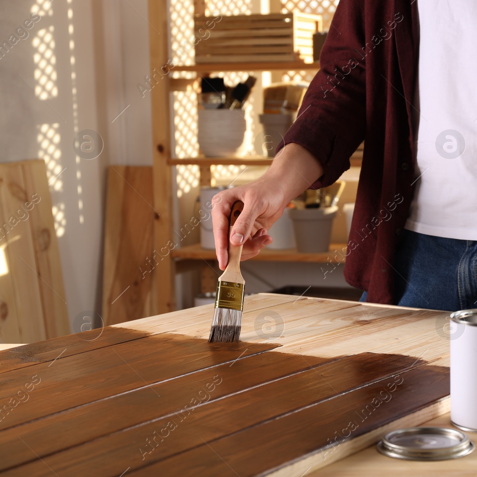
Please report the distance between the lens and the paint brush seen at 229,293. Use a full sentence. The paint brush seen at 229,293 is at a depth of 1.49 metres.
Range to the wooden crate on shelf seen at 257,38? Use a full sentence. Measured from the camera, the wooden crate on shelf seen at 257,38 is 2.94 metres away.
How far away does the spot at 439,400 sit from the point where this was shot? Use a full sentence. Relative to the camera, the spot at 439,400 sits at a depth of 1.23 metres.
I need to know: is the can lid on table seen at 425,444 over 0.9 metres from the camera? Yes.
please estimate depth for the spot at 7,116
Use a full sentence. The spot at 7,116 is at a depth of 2.70 metres.
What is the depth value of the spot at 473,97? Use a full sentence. The depth of the spot at 473,97 is 1.70 metres.
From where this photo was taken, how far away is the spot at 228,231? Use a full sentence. The distance between the lens and the spot at 228,231 is 1.55 metres.
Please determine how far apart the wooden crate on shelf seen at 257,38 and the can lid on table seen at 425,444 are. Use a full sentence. Between the wooden crate on shelf seen at 257,38 and the can lid on table seen at 425,444, the distance is 1.98 metres.
